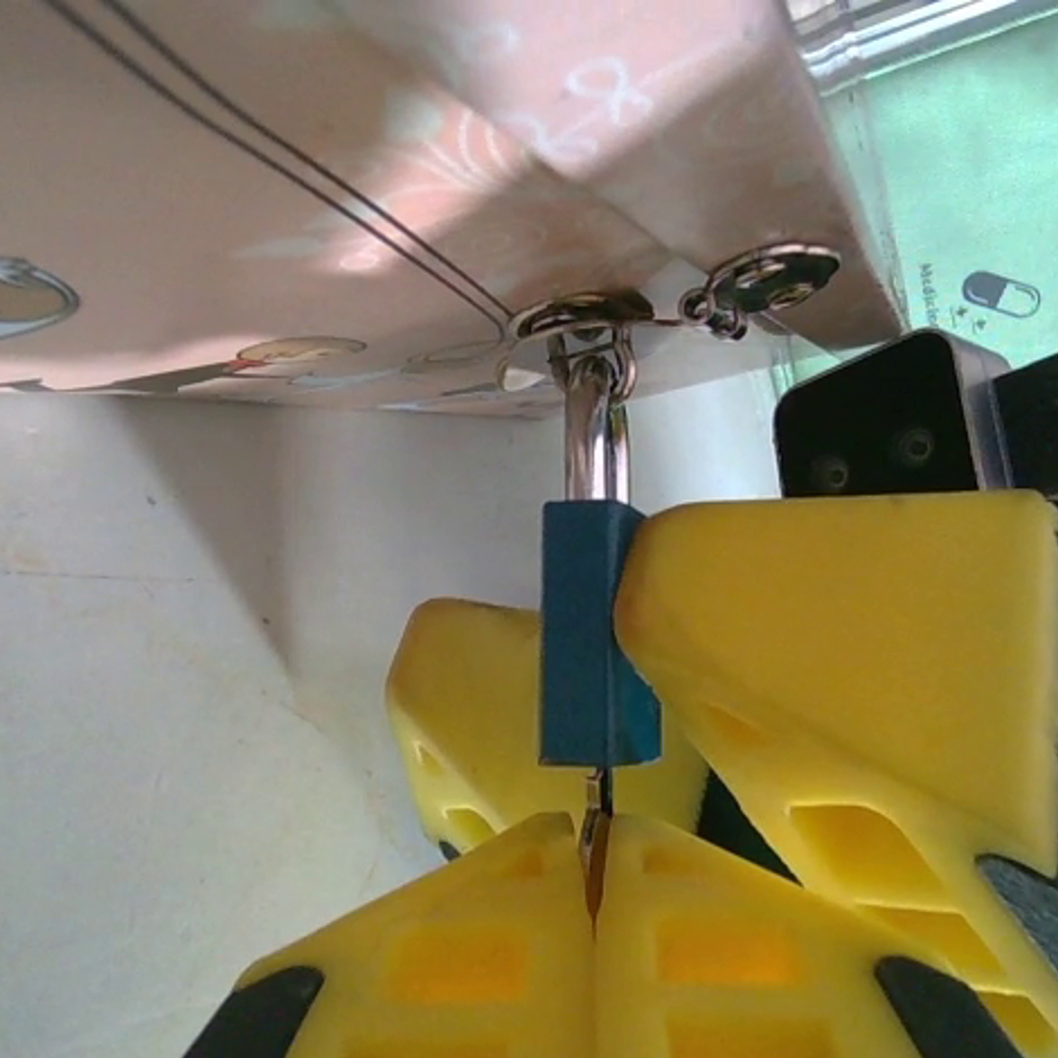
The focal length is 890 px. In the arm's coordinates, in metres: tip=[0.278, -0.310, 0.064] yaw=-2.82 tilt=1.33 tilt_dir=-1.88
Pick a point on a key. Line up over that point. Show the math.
Key: pixel (595, 840)
Where the gripper would land: (599, 868)
Offset right in the picture ≈ -0.010 m
Offset up in the picture ≈ 0.001 m
Picture right, in the arm's axes = (cos(yaw), sin(yaw)) = (cos(-2.82), sin(-2.82)) = (-0.949, -0.316)
Picture up, in the arm's axes = (-sin(yaw), cos(yaw)) = (0.316, -0.949)
Move = offset right · picture right + offset up · picture up = -0.010 · (-0.949, -0.316) + 0.001 · (0.316, -0.949) = (0.010, 0.002) m
New position = tip + move = (0.278, -0.310) + (0.010, 0.002) = (0.288, -0.308) m
Distance to move = √(0.010² + 0.002²) = 0.010 m
Lined up before the move (within 0.02 m)? 0.010 < 0.02, so yes
